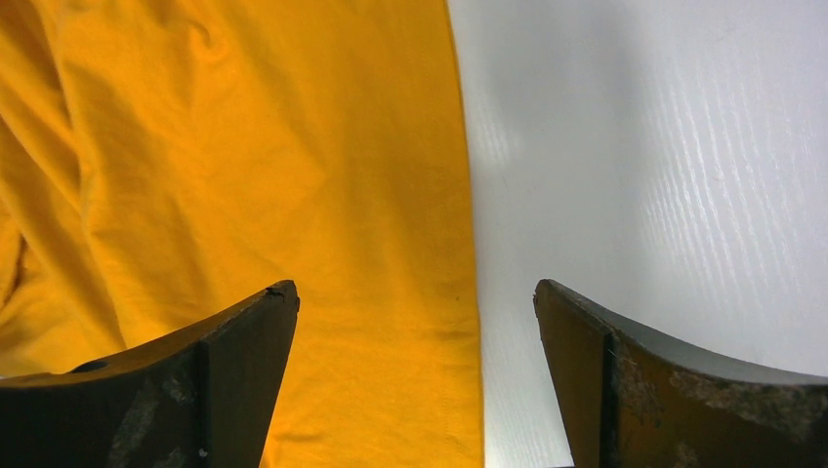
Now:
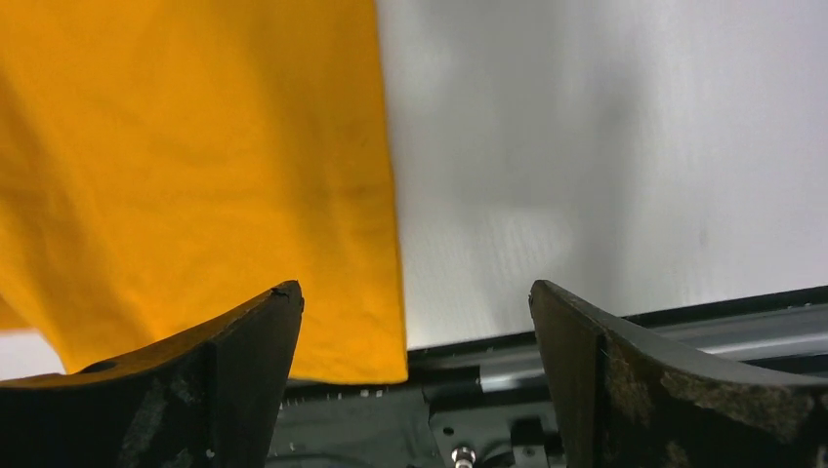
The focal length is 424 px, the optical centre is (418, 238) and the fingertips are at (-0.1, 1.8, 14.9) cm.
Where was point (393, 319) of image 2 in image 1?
[474, 443]
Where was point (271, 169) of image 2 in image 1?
[379, 312]
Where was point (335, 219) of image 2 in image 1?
[428, 355]
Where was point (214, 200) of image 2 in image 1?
[329, 333]
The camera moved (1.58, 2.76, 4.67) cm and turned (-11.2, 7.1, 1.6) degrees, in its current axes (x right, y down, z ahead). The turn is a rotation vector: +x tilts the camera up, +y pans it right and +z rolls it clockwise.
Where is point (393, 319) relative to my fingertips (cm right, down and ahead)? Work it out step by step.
Match in image 1: (474, 443)
Lens distortion: small
Without the rotation = (474, 443) rotated by (11.2, -7.1, -1.6) degrees = (423, 346)
Shift in x = 423 - 393 = 30 px
Pixels from centre = 423 - 418 = 5 px
Depth = (focal length * move right - pixels from centre * move ahead) / shift = (424 * 1.58 - 5 * 4.67) / 30 = (669.92 - 23.35) / 30 = 646.57 / 30 = 21.6 cm
Right of the camera = (x - centre x) * depth / focal length = (393 - 418) * 21.6 / 424 = -1.3 cm
Down from the camera = (y - centre y) * depth / focal length = (319 - 238) * 21.6 / 424 = 4.1 cm
Offset = (right, down, depth) - fingertips = (-1.3, 4.1, 21.6) - (-0.1, 1.8, 14.9) = (-1.2, 2.3, 6.7) cm
Between the fingers? no
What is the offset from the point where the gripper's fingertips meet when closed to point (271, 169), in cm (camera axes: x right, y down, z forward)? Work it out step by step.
Match in image 1: (379, 312)
Lens distortion: small
Without the rotation = (379, 312) rotated by (11.2, -7.1, -1.6) degrees = (327, 231)
Shift in y = 231 - 169 = 62 px
Pixels from centre = 231 - 238 = -7 px
Depth = (focal length * move down - pixels from centre * move ahead) / shift = (424 * 2.76 - (-7) * 4.67) / 62 = (1170.24 - (-32.69)) / 62 = 1202.93 / 62 = 19.4 cm
Right of the camera = (x - centre x) * depth / focal length = (271 - 418) * 19.4 / 424 = -6.7 cm
Down from the camera = (y - centre y) * depth / focal length = (169 - 238) * 19.4 / 424 = -3.2 cm
Offset = (right, down, depth) - fingertips = (-6.7, -3.2, 19.4) - (-0.1, 1.8, 14.9) = (-6.6, -5.0, 4.5) cm
Between the fingers? no
